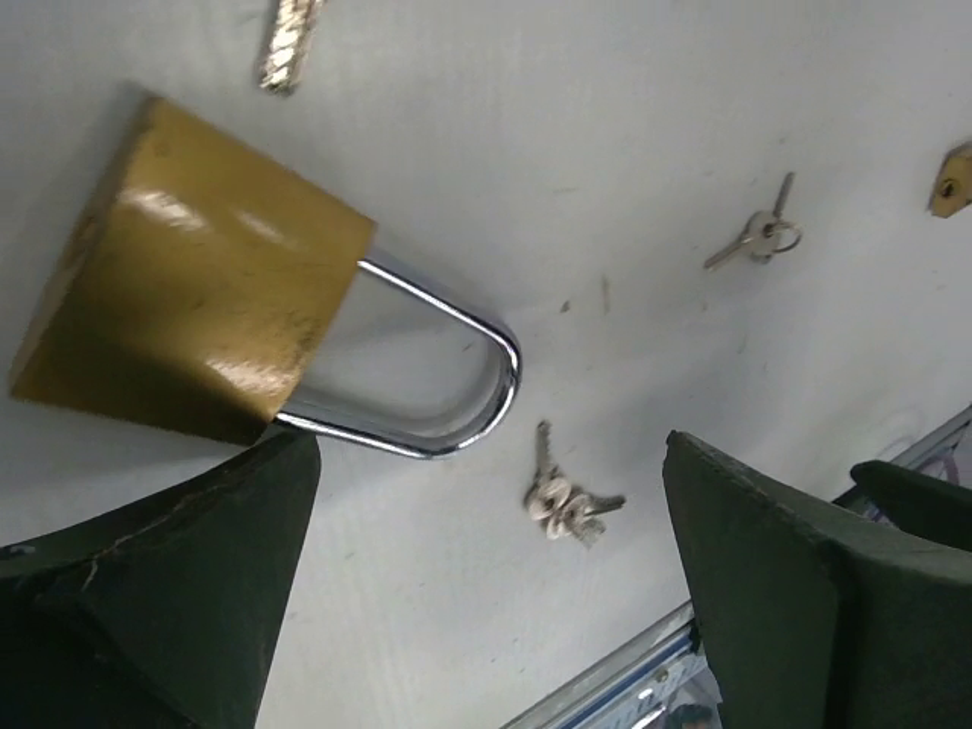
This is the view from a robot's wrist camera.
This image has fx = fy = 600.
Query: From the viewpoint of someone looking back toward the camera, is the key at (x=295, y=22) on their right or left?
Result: Right.
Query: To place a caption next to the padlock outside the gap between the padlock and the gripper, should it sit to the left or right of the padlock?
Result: Left.
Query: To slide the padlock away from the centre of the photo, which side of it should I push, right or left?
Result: Right.
